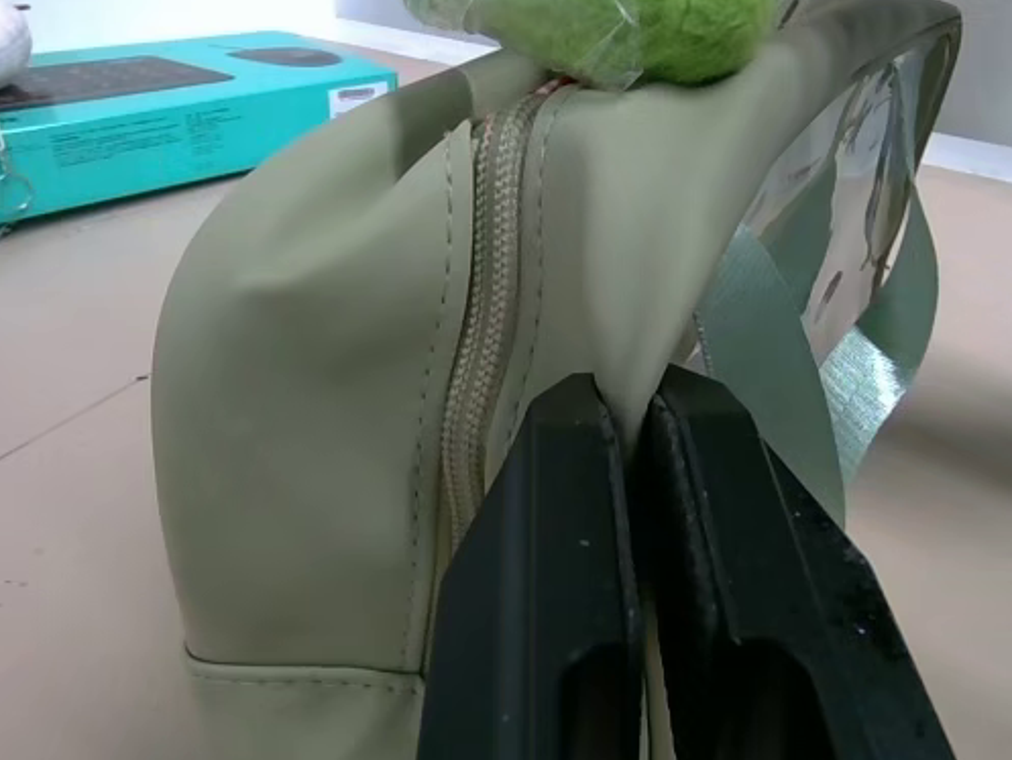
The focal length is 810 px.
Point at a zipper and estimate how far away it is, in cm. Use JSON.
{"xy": [501, 139], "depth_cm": 10.8}
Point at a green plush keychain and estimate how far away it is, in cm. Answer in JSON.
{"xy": [668, 1], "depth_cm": 10.8}
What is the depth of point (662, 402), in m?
0.086
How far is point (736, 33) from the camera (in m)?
0.111
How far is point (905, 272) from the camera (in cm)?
22.7
